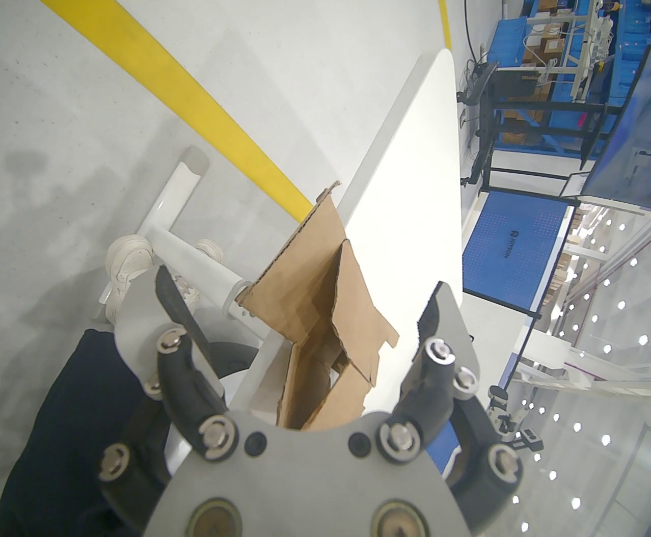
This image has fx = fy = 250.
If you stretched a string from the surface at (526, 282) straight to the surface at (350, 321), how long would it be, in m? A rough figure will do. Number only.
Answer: 3.75
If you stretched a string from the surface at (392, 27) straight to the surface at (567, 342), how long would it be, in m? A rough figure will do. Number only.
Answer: 4.87
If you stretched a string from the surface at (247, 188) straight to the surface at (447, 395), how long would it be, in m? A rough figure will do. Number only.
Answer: 0.81
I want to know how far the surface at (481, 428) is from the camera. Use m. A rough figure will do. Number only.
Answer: 0.07
